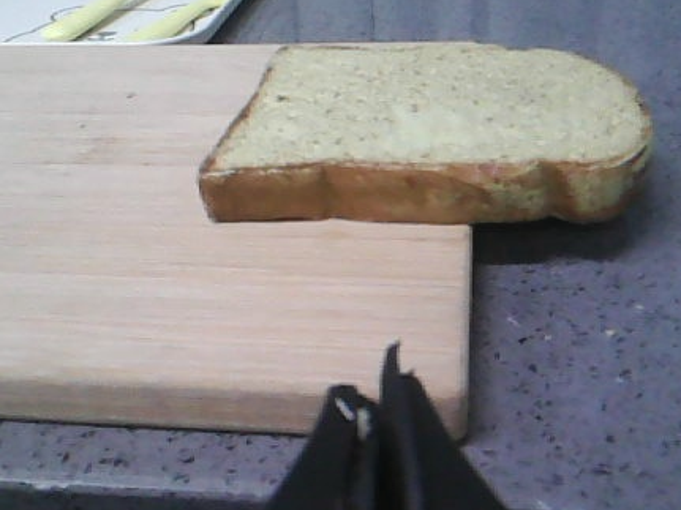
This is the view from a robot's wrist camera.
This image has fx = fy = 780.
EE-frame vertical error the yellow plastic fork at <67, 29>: 2.0 cm up
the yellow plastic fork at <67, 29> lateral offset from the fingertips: 17.6 cm to the left
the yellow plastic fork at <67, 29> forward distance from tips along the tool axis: 36.6 cm
